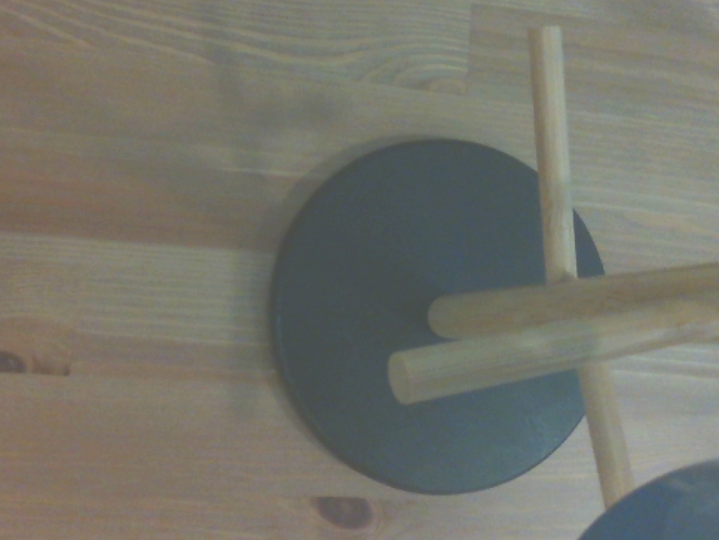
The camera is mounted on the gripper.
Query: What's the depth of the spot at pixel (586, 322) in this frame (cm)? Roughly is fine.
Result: 18 centimetres
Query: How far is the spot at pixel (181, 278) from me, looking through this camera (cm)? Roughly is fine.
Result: 39 centimetres
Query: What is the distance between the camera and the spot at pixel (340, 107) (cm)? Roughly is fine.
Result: 41 centimetres
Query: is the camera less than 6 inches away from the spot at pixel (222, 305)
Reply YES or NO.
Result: NO
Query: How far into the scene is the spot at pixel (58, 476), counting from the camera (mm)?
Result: 371 millimetres
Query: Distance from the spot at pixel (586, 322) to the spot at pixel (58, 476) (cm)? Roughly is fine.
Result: 27 centimetres
